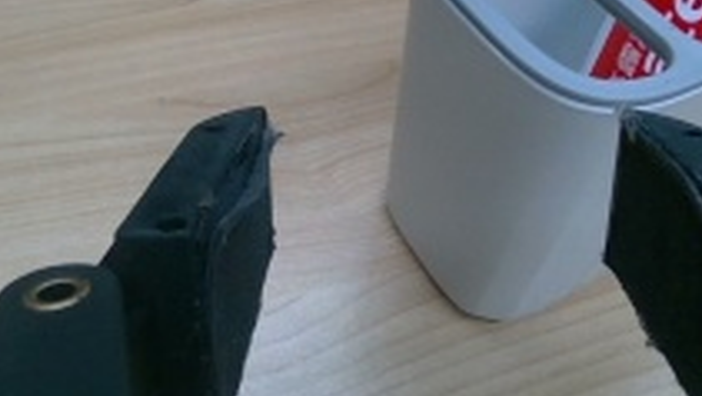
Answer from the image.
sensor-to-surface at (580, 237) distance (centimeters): 20.1
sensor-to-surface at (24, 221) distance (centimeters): 24.9
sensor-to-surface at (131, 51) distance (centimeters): 29.6
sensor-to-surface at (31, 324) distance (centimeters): 6.4
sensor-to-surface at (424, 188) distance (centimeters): 21.9
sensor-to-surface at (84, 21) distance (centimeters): 30.4
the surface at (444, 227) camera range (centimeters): 22.0
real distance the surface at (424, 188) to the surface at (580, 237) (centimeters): 4.8
